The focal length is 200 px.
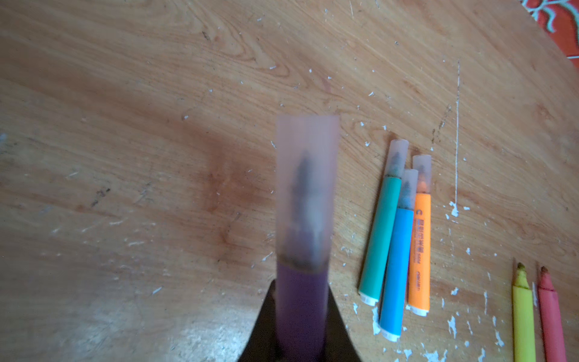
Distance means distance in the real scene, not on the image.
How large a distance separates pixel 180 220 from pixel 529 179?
0.435 m

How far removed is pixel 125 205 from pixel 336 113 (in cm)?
16.3

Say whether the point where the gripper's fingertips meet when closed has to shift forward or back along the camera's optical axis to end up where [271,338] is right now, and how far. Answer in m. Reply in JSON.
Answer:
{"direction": "back", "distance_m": 0.030}

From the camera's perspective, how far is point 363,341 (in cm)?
16.3

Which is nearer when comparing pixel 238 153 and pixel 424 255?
pixel 238 153

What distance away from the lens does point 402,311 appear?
165 millimetres

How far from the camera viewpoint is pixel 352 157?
17.8 centimetres

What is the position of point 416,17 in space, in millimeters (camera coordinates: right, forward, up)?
(140, 233, 168)

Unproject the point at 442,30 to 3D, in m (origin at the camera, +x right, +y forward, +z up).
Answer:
(0.181, 0.248, 0.165)

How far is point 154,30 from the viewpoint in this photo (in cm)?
13.3

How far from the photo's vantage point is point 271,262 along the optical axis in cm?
14.4

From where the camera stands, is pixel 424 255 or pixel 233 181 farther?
pixel 424 255

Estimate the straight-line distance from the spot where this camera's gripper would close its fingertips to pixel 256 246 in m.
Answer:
0.054

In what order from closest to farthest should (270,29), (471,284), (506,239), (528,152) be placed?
(270,29), (471,284), (506,239), (528,152)

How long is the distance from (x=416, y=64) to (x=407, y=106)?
0.171 ft

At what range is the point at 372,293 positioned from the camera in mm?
156

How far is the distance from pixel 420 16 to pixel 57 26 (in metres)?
0.320

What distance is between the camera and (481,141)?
253 millimetres

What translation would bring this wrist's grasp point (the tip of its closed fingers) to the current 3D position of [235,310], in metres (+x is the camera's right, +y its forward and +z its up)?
(-0.038, 0.039, -0.033)

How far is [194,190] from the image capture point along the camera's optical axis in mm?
132

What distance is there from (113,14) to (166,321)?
17.7 cm

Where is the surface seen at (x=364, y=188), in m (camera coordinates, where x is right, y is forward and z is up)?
(0.062, 0.179, -0.012)

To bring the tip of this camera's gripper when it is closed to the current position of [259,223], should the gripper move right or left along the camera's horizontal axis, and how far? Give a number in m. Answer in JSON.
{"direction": "left", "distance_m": 0.024}

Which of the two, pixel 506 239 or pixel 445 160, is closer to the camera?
pixel 445 160

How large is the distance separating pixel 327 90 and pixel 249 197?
0.354 feet

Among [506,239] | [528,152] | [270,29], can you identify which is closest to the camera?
[270,29]

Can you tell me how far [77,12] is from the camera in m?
0.119
